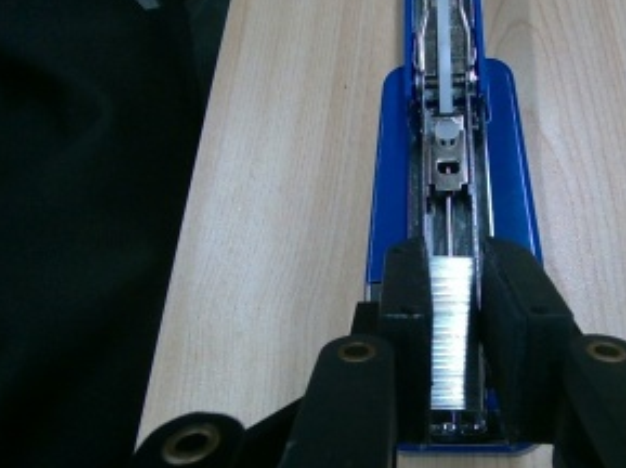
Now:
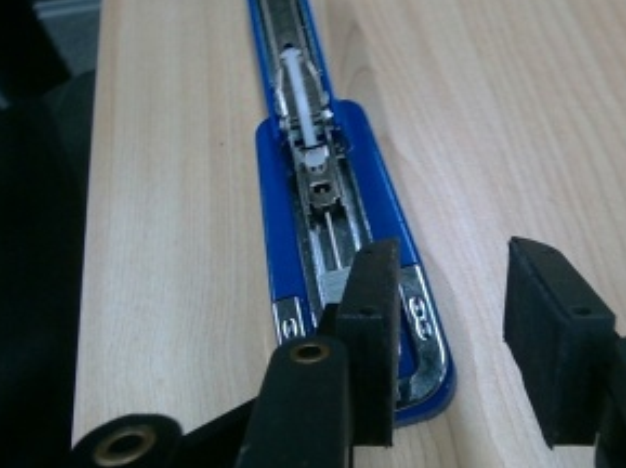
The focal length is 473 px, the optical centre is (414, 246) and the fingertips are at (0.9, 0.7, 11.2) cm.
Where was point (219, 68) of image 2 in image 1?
out of view
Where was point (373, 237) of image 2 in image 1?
[495, 234]
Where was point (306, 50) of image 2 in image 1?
out of view
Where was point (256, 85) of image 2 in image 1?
[395, 24]
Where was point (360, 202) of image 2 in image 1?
[489, 190]
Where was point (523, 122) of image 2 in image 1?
out of view
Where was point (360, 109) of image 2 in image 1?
[508, 72]
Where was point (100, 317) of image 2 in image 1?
[194, 253]
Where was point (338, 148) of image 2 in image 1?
[475, 117]
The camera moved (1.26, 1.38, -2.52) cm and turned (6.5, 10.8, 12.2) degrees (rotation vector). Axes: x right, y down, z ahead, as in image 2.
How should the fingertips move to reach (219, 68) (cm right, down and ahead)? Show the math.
Match in image 1: out of view, so can't triangulate
Estimated depth ≈ 22.8 cm
Right of the camera ≈ -9.5 cm
Down from the camera ≈ -8.7 cm
From the fingertips = (right, down, depth) - fingertips = (-9.5, -8.7, 22.8) - (0.9, 0.7, 11.2) = (-10.4, -9.4, 11.6) cm
If I closed now, would that point be between the fingertips? no
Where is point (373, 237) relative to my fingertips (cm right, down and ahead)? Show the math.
Match in image 1: (495, 234)
Lens distortion: small
Without the rotation = (495, 234) rotated by (-6.5, -10.8, -12.2) degrees = (407, 280)
Parallax in y = 280 - 237 = 43 px
Pixels from centre = 280 - 246 = 34 px
Depth = (focal length × move down - pixels from centre × move ahead) / parallax = (473 × 1.38 - 34 × (-2.52)) / 43 = (652.74 - (-85.68)) / 43 = 738.42 / 43 = 17.2 cm
Right of the camera = (x - centre x) × depth / focal length = (373 - 414) × 17.2 / 473 = -1.5 cm
Down from the camera = (y - centre y) × depth / focal length = (237 - 246) × 17.2 / 473 = -0.3 cm
From the fingertips = (right, down, depth) - fingertips = (-1.5, -0.3, 17.2) - (0.9, 0.7, 11.2) = (-2.4, -1.0, 6.0) cm
If I closed now, would that point be between the fingertips? no
